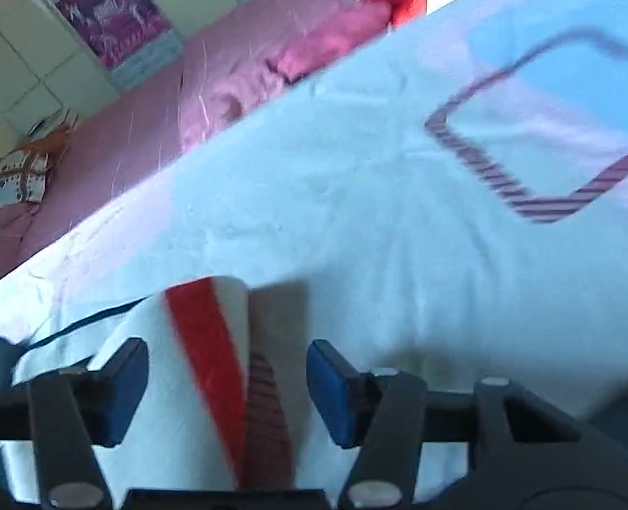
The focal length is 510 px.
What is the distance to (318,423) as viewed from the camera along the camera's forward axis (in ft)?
0.531

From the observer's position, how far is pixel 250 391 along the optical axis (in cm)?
18.5

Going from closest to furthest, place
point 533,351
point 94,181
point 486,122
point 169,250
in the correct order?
point 533,351 < point 486,122 < point 169,250 < point 94,181

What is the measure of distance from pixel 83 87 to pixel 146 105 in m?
1.068

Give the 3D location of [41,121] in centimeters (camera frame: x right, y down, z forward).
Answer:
(-144.4, -72.3, 238.3)

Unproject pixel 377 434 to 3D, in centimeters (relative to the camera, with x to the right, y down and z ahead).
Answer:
(1.1, 2.8, 7.7)

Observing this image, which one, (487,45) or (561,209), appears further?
(487,45)

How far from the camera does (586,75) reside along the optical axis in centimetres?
19.9

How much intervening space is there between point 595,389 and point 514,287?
0.045 metres

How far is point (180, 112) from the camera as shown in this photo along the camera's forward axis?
48.48 inches

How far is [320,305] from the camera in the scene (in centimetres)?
19.6

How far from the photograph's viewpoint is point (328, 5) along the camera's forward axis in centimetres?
120.6

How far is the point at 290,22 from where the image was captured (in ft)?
4.137

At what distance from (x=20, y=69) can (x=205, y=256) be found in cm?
263.9

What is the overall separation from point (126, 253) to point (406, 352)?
0.189m

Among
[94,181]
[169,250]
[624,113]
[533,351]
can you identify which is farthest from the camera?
[94,181]

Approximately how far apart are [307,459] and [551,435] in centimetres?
9.5

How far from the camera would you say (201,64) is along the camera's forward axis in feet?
4.700

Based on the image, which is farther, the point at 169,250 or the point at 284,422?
the point at 169,250

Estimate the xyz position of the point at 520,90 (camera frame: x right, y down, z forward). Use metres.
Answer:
(0.099, -0.075, 0.217)

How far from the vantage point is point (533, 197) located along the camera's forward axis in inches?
6.97

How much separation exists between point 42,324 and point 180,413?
0.167 meters

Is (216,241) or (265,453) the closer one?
(265,453)
